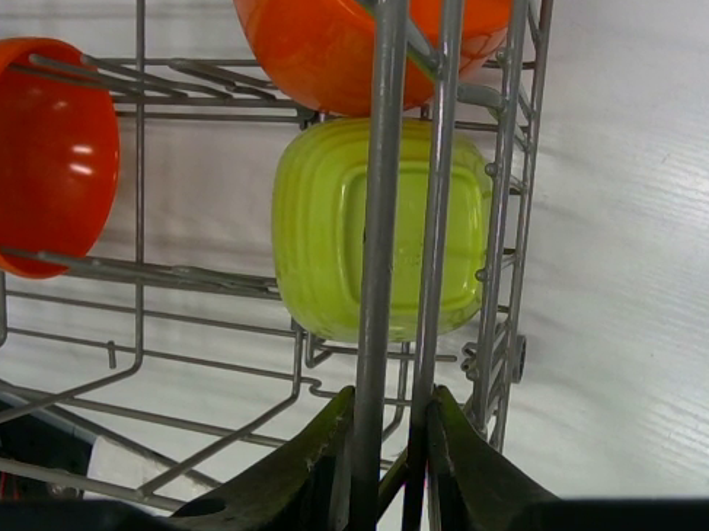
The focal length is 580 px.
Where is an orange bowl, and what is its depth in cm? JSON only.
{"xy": [31, 140], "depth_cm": 28.0}
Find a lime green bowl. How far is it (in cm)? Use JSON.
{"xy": [319, 191], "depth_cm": 21.1}
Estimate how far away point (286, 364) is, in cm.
36.3
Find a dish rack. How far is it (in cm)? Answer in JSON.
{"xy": [184, 89], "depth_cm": 31.9}
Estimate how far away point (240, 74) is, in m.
0.308
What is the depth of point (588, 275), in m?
0.306
